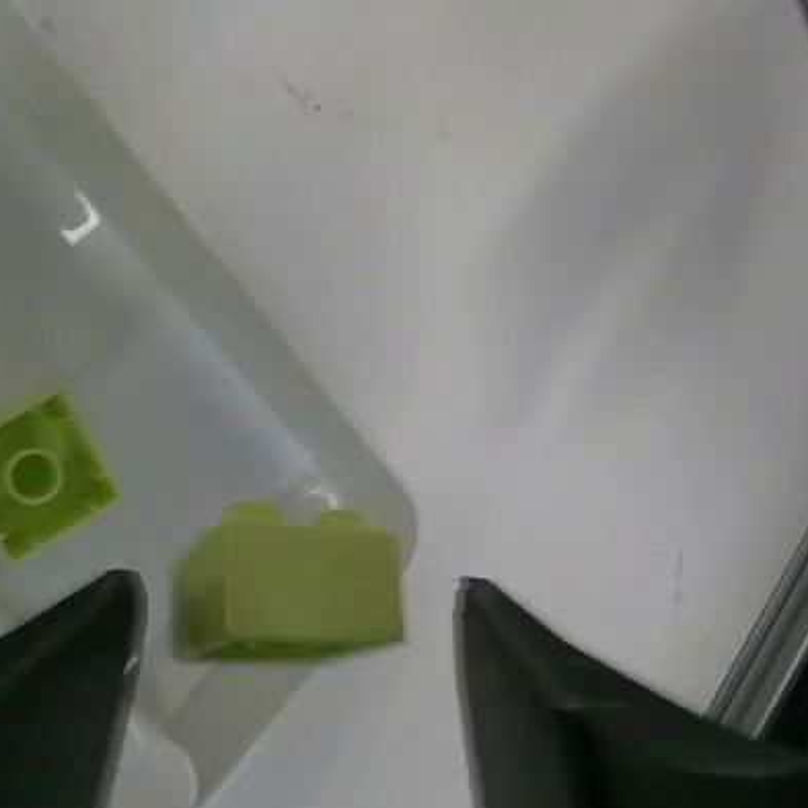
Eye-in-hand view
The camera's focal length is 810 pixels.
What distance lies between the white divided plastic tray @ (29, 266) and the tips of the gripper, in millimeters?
116 mm
